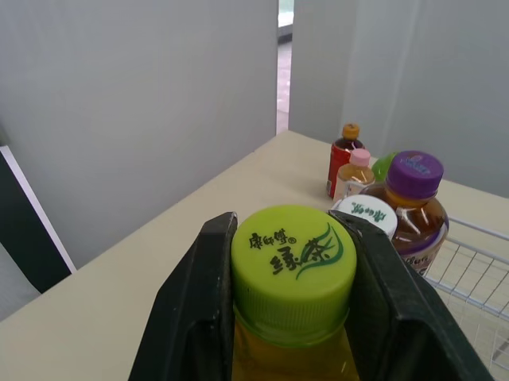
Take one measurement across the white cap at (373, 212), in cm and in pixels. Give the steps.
True size ≈ 2.8 cm
Edges: (345, 198), (397, 225)
Apparent size = √((397 - 345)² + (225 - 198)²) = 59 px
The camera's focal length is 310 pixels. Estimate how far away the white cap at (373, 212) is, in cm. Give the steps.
Distance from the camera = focal length · true size / apparent size = 310 · 2.8 / 59 = 14.7 cm
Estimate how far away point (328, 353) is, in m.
0.078
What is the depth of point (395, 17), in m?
0.827
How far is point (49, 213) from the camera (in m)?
0.587
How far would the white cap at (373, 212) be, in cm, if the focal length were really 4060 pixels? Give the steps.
Distance from the camera = focal length · true size / apparent size = 4060 · 2.8 / 59 = 192.7 cm
